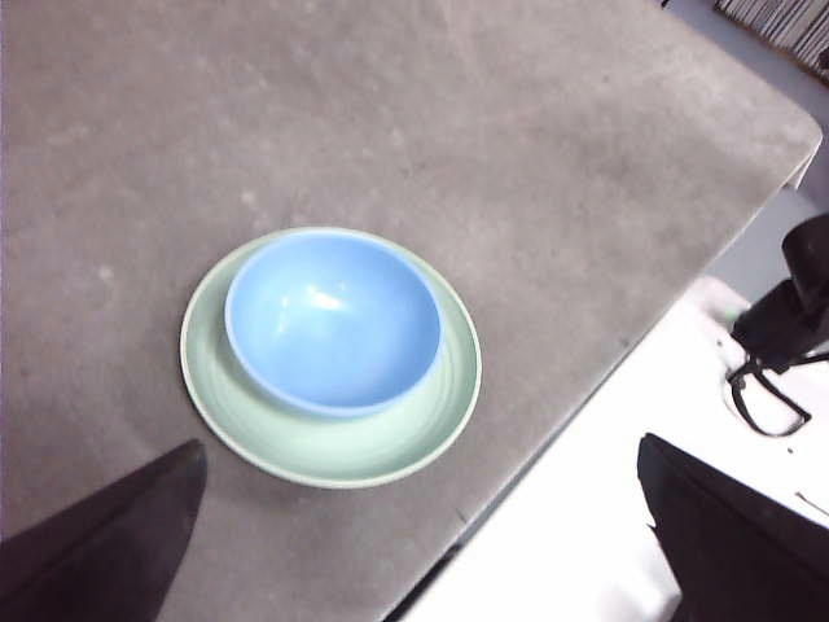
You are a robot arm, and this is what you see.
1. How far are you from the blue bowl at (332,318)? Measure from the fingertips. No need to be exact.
32 cm.
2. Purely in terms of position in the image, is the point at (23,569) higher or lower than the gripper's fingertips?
Lower.
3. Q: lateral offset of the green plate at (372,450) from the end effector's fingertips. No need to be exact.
Left: 3 cm.
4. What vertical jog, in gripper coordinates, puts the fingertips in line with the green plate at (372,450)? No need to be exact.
Down: 15 cm.
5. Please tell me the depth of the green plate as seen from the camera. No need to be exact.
38 cm.
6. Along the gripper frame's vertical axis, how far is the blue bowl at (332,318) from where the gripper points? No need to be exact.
Down: 8 cm.
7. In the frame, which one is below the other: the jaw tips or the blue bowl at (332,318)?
The jaw tips.
